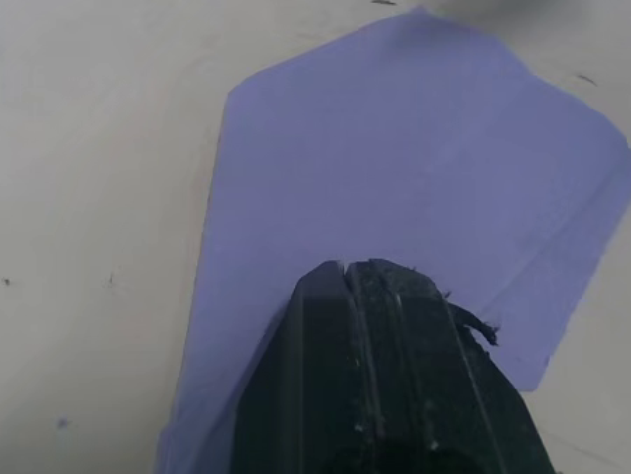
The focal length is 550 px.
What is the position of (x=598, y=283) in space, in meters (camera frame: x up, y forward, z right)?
(-0.010, 0.117, 0.060)

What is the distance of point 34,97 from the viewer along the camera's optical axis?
4.85 inches

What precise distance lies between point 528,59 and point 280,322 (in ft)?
0.35

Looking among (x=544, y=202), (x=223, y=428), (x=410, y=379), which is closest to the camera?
(x=410, y=379)

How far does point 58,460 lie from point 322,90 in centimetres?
8.8

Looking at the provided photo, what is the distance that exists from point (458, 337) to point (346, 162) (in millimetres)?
54

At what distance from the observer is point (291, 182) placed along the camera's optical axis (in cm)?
10.9

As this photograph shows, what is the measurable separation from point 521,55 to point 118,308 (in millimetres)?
122

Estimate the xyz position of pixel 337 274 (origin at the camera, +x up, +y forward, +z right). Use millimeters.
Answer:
(-6, 86, 3)

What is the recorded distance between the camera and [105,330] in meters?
0.09

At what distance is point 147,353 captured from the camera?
0.295ft

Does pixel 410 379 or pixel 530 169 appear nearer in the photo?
pixel 410 379

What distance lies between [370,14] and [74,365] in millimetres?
116

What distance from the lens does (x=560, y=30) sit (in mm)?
158

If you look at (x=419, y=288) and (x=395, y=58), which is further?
(x=395, y=58)

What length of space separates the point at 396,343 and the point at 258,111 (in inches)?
2.72

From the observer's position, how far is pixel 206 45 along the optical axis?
138 mm

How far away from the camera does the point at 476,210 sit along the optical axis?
112mm

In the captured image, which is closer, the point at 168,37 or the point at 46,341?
the point at 46,341

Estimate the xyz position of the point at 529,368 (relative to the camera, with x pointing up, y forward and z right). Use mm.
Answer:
(-23, 95, 37)

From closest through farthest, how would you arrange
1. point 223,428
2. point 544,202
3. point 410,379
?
point 410,379 < point 223,428 < point 544,202

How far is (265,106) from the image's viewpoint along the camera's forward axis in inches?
4.69

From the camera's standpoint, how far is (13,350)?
0.09 m
